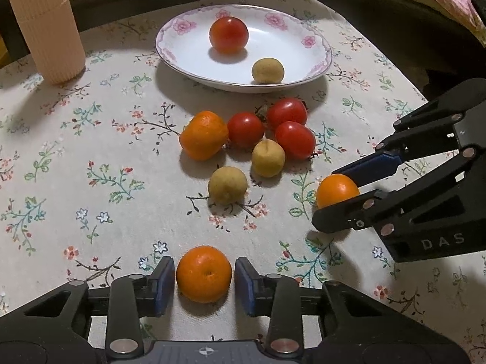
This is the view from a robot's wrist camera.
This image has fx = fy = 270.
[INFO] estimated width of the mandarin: 0.030 m
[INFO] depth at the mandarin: 0.140 m
